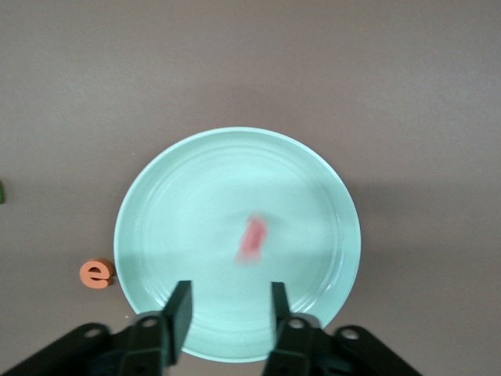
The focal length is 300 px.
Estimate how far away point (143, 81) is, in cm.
24.5
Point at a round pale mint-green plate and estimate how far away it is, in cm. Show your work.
Pixel: (189, 205)
Opposite edges: (128, 299), (343, 184)
Span in the image = √((343 - 128)² + (299 - 184)²) = 244 px
Actual span ≈ 19.7 cm
Distance from the camera = focal length × actual span / span in the image = 300 × 19.7 / 244 = 24.2 cm
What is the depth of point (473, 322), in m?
0.294
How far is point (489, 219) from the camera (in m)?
0.279
